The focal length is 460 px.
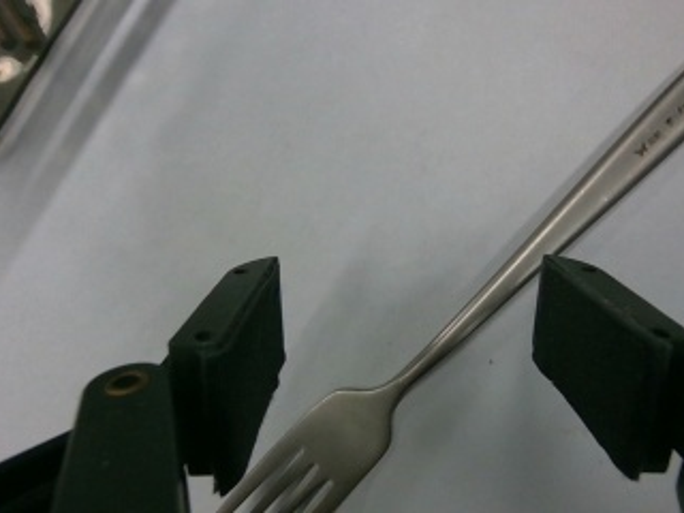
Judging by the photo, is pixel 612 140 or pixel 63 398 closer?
pixel 612 140

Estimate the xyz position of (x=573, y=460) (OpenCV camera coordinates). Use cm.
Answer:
(6.1, 5.4, 11.8)

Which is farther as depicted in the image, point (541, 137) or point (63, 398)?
point (63, 398)

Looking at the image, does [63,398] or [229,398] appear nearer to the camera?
[229,398]

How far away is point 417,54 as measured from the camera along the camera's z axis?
0.129 metres

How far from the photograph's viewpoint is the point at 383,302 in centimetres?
12.8

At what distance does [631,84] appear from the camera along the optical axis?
0.118 metres

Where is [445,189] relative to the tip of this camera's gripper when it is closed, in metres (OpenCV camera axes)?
(0.011, -0.025, 0.015)

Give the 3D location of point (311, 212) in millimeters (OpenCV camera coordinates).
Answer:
(-9, -12, 133)

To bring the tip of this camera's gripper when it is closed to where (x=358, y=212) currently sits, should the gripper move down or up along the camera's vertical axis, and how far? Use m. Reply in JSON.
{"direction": "up", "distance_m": 0.019}

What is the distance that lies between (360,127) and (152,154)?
6.3cm

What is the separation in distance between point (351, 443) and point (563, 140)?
3.94 inches

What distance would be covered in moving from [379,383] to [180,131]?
0.094 metres

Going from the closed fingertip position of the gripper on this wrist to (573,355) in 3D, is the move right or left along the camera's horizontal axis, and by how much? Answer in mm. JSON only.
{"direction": "right", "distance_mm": 22}

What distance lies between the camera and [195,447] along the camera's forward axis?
2.77 inches

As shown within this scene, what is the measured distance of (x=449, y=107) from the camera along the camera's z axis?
127 mm

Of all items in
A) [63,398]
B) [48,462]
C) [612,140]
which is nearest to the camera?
[48,462]

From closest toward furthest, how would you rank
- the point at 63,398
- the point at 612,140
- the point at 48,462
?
the point at 48,462, the point at 612,140, the point at 63,398

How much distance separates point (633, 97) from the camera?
0.118 meters

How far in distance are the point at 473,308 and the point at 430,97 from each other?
6.0 cm

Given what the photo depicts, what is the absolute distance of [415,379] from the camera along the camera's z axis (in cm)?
12.5

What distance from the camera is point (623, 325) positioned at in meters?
0.065

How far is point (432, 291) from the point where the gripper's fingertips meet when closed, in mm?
16

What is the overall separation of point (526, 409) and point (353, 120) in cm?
9.2

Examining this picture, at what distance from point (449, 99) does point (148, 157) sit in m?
0.090

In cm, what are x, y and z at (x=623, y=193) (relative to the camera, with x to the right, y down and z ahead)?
(7.5, -1.7, 11.8)

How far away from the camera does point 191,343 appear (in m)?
0.069
